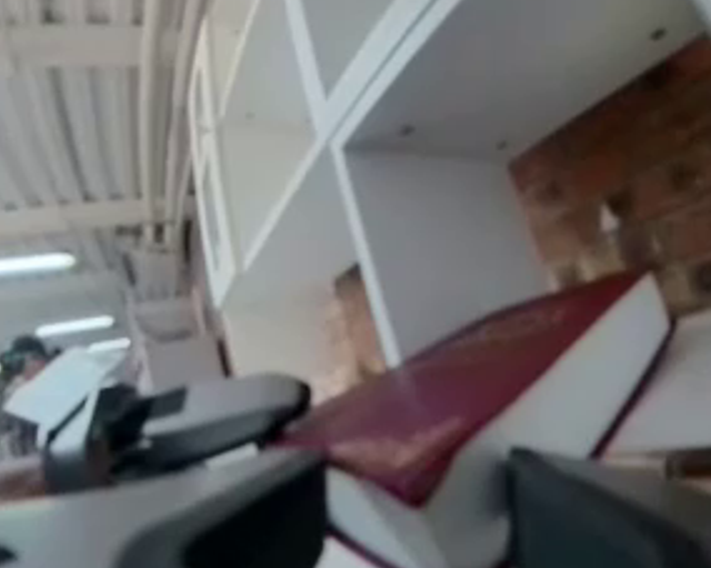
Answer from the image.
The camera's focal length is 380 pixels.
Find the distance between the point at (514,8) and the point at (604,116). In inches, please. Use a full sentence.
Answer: In the real scene, the point at (514,8) and the point at (604,116) are separated by 10.5 in, point to point.
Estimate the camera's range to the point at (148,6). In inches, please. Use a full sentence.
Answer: The distance between the lens and the point at (148,6) is 46.3 in.
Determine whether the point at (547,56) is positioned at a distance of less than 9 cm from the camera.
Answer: no
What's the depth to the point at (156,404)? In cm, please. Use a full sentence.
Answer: In camera coordinates, the point at (156,404) has a depth of 18.0 cm.
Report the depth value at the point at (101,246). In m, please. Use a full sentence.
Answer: Looking through the camera, the point at (101,246) is about 3.766 m away.
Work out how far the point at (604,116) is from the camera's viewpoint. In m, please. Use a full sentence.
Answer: In camera coordinates, the point at (604,116) has a depth of 0.353 m.
